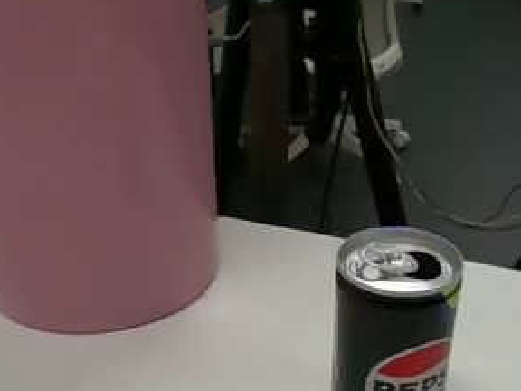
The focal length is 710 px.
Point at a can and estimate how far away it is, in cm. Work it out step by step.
Position in the image: (398, 353)
Edge pixels: (334, 345), (449, 357)
Apparent size = √((449 − 334)² + (357 − 345)²) = 116 px
Actual size ≈ 4.9 cm
Distance from the camera = focal length × actual size / apparent size = 710 × 4.9 / 116 = 30.0 cm
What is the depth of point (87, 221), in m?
0.375
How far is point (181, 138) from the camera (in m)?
0.385
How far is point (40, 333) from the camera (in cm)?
41.8
